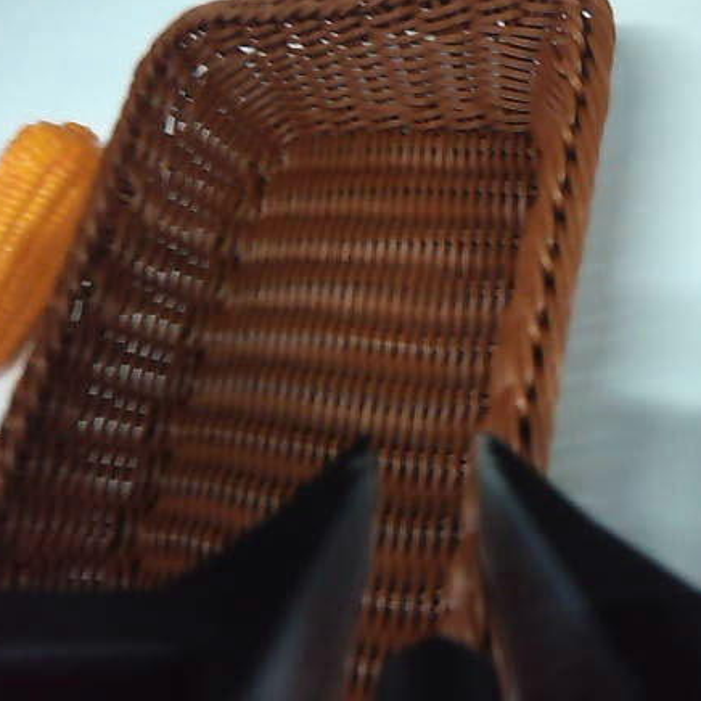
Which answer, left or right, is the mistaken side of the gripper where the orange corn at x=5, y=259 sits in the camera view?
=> right
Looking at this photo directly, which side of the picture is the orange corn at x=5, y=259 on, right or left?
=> left
